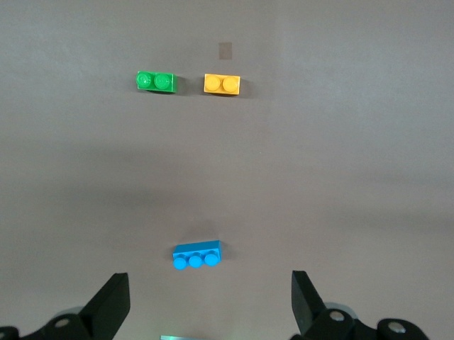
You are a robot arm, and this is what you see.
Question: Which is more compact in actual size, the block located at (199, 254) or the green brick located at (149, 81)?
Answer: green brick

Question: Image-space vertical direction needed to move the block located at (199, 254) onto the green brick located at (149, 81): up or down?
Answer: up

